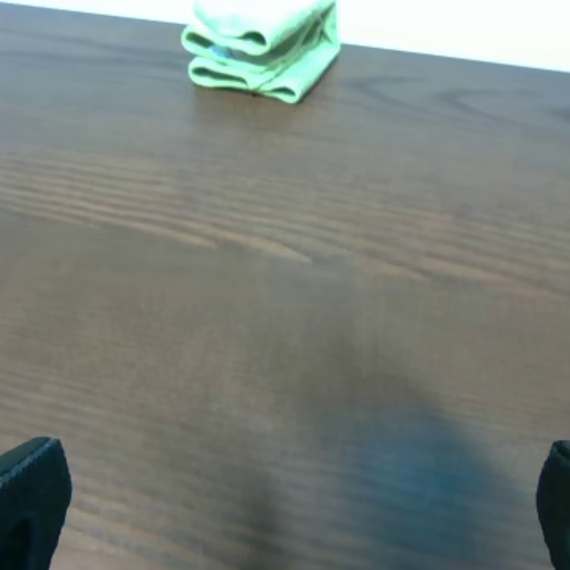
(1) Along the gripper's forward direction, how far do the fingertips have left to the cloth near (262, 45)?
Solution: 0.407 meters
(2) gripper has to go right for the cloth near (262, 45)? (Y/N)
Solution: N
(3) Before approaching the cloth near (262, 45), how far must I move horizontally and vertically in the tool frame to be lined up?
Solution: left: 0.033 meters, then up: 0.064 meters
